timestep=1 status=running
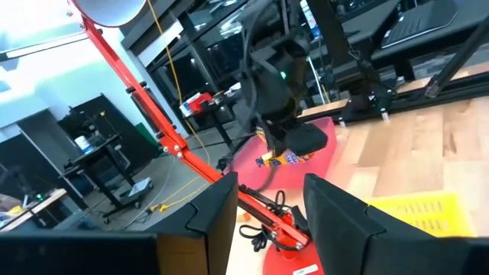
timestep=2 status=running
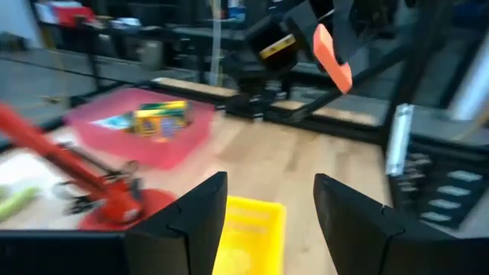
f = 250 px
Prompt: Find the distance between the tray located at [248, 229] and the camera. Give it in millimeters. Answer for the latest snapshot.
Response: approximately 355 mm

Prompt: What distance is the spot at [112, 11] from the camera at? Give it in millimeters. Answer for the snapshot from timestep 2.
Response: approximately 3183 mm

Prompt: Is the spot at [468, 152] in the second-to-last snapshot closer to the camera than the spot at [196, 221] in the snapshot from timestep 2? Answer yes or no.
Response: no

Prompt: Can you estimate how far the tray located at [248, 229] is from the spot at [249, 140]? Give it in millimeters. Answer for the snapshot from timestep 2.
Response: approximately 271 mm

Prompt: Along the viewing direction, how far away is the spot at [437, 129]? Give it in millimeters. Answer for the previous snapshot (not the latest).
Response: approximately 486 mm

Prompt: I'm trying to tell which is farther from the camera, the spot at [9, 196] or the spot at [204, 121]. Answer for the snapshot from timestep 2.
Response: the spot at [204, 121]

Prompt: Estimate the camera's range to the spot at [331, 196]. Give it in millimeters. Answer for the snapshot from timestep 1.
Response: approximately 81 mm

